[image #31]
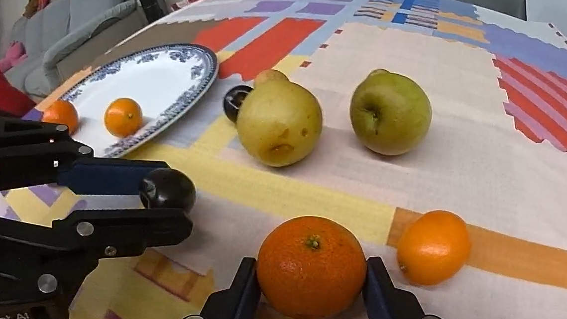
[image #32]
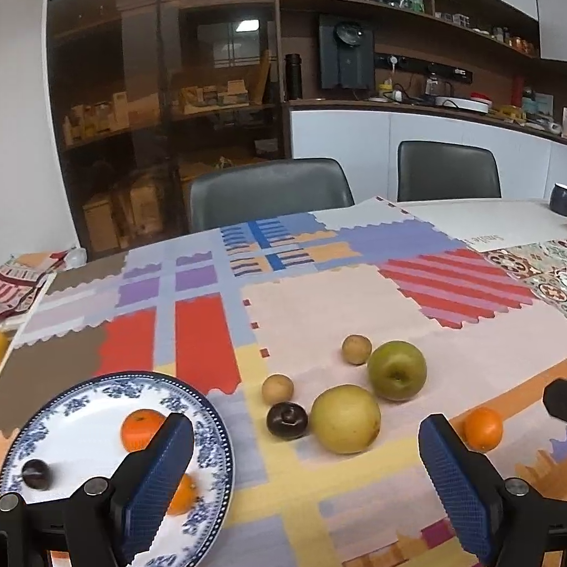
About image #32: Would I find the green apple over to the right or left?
right

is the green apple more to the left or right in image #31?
right

